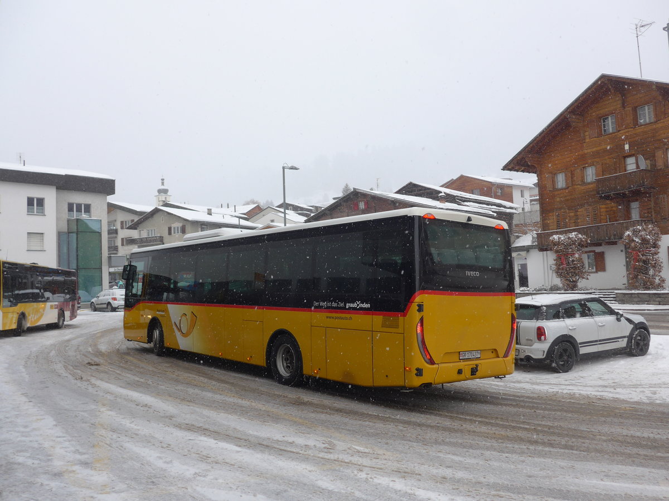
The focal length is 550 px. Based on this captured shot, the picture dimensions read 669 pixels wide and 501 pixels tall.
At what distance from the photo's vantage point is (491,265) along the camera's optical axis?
8.59m

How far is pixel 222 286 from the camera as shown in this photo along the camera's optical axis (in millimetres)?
11734

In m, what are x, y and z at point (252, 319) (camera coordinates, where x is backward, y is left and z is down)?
(-10.71, 1.60, 1.35)

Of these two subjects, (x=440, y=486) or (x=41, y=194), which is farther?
(x=41, y=194)

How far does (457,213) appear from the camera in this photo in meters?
8.21

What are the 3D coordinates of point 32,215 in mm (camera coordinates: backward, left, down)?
(-46500, 25586, -2995)

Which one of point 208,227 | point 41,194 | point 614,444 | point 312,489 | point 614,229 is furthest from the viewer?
point 208,227

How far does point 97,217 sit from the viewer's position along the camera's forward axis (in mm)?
50844

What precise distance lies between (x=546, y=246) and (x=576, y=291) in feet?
26.9

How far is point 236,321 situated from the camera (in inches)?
440

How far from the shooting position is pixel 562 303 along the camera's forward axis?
1089cm

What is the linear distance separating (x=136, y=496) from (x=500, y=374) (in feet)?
18.8

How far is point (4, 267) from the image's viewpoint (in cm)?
1909

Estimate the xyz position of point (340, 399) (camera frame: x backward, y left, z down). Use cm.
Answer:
(-877, -9, 239)

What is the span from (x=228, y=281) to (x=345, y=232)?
12.4 feet

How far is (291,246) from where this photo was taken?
9.86 meters

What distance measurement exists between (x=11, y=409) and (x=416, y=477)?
623 cm

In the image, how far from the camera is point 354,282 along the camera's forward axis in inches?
334

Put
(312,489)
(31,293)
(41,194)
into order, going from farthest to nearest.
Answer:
1. (41,194)
2. (31,293)
3. (312,489)

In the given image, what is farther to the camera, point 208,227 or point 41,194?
point 208,227

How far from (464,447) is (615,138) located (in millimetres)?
38943

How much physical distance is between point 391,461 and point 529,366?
711cm

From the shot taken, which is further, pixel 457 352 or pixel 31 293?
pixel 31 293
